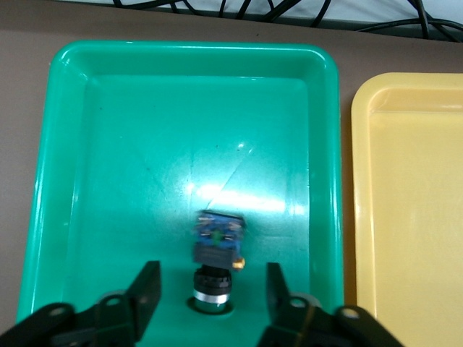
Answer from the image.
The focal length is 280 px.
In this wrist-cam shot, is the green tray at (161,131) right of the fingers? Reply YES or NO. NO.
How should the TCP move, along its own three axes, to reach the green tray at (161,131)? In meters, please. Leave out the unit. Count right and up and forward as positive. -0.055, 0.088, 0.108
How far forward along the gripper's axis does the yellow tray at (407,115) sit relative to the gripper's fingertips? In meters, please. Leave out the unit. 0.104
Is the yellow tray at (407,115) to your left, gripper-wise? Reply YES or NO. NO.
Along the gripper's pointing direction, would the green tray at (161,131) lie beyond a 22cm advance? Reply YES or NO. NO.
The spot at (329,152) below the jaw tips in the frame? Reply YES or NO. NO.
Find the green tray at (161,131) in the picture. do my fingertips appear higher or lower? Lower.
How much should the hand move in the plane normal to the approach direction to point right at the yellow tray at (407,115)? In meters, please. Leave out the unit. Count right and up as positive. 0.173, 0.103
